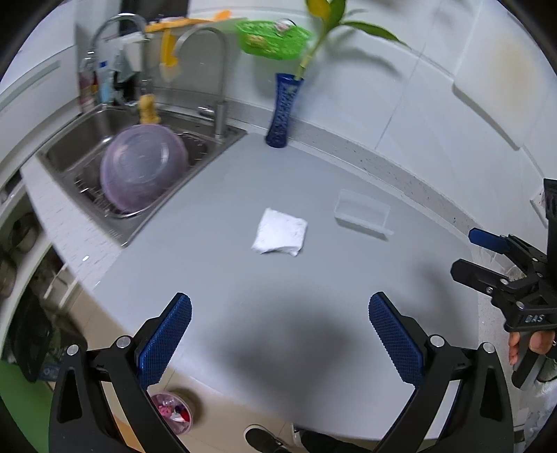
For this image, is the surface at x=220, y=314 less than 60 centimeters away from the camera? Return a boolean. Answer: True
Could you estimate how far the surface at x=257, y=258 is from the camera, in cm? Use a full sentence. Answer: The surface at x=257, y=258 appears at a camera distance of 30.5 centimeters.
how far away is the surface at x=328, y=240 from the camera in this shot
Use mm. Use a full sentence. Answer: The camera sees the surface at x=328, y=240 at a depth of 350 millimeters.
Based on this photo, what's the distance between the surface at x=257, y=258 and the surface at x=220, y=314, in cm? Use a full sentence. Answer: The straight-line distance between the surface at x=257, y=258 and the surface at x=220, y=314 is 9.7 centimeters.
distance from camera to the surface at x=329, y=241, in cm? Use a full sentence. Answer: The distance between the lens and the surface at x=329, y=241 is 34.8 centimeters.
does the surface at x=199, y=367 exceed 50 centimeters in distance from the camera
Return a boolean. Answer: False
